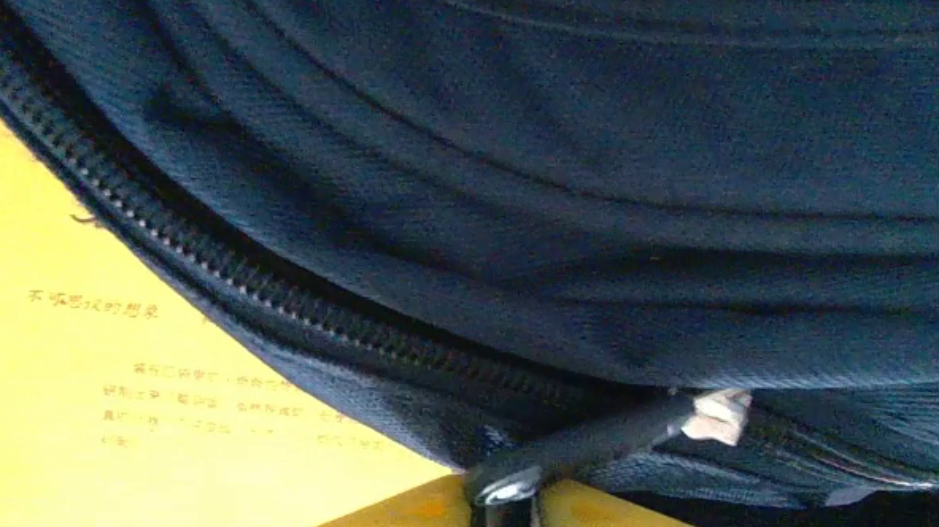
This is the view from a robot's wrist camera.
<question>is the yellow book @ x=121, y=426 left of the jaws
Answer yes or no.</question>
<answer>Yes</answer>
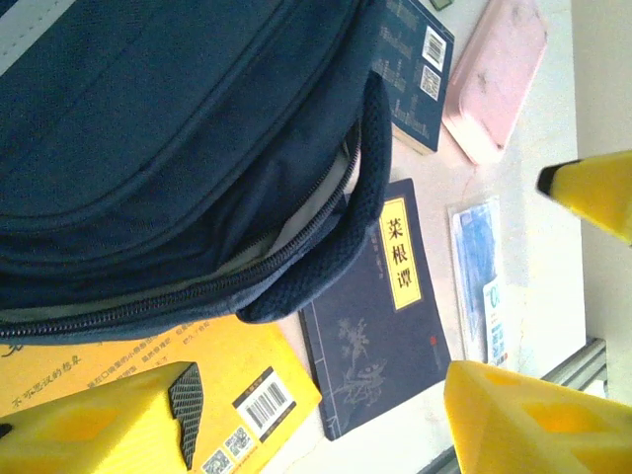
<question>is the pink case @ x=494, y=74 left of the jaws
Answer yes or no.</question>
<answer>No</answer>
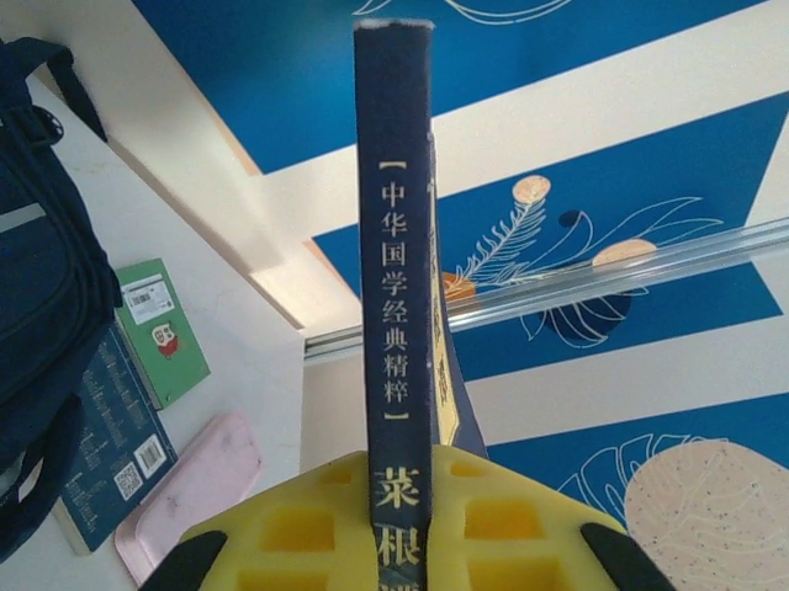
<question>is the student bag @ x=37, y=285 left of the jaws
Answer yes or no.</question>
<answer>Yes</answer>
